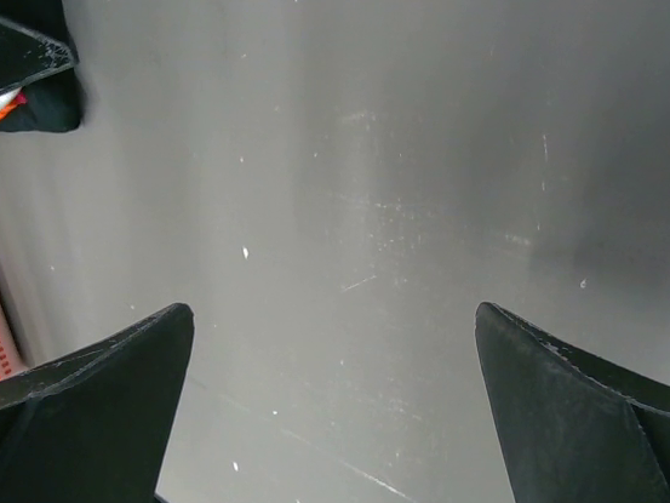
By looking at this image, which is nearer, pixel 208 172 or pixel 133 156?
pixel 208 172

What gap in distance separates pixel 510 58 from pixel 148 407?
14.6 centimetres

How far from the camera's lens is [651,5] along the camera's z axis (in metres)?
0.125

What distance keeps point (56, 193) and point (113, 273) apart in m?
0.083

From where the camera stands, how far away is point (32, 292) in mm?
497

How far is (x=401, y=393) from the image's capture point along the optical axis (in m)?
0.227

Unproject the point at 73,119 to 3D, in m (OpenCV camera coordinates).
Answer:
(-0.170, -0.086, 0.309)

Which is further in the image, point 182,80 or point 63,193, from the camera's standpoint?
point 63,193

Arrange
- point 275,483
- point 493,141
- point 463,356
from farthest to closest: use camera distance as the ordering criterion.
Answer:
point 275,483, point 463,356, point 493,141

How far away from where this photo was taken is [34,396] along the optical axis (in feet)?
0.256

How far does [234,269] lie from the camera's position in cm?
27.3

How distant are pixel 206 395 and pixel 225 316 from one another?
85 millimetres

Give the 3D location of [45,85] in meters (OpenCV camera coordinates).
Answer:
(-0.179, -0.102, 0.293)

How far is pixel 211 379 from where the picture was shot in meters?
0.332

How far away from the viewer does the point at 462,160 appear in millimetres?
170

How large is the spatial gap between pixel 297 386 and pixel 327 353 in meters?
0.040

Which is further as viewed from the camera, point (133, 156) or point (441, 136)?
point (133, 156)

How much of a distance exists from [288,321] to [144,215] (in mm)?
128

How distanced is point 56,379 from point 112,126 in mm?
252

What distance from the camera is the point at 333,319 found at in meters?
0.238

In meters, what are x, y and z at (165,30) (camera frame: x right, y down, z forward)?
(-0.086, -0.112, 0.241)

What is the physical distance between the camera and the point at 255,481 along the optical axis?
1.129 feet

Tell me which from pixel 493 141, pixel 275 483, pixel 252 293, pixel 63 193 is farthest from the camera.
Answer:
pixel 63 193
